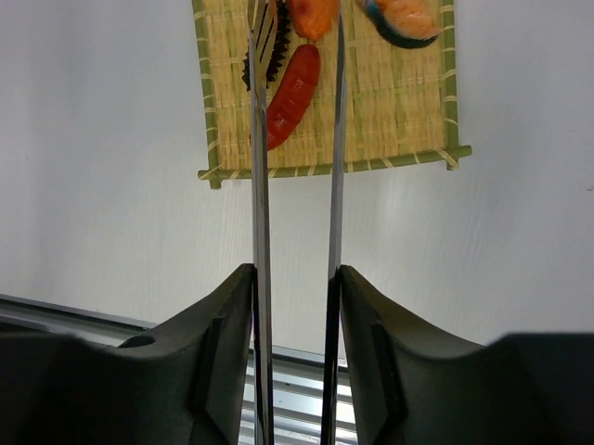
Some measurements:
**If I'm looking through this camera, how far away is point x=168, y=391?
A: 10 cm B: 17 cm C: 29 cm D: 5 cm**
D

**Quick one: depth of point x=550, y=108?
A: 29 cm B: 41 cm**
A

**depth check: point x=167, y=370 vs point x=289, y=28, which is farther
A: point x=289, y=28 B: point x=167, y=370**
A

